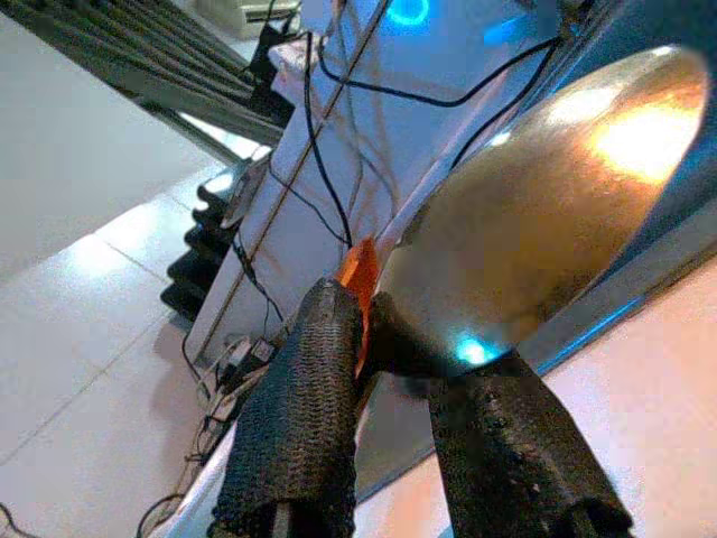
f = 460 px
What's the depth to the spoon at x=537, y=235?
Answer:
7.2 centimetres
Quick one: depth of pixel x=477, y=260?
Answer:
7.7 centimetres
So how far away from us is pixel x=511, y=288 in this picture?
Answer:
7.3 centimetres
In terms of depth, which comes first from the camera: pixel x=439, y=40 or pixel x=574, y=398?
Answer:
pixel x=574, y=398
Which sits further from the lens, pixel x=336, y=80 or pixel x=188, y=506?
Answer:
pixel x=336, y=80
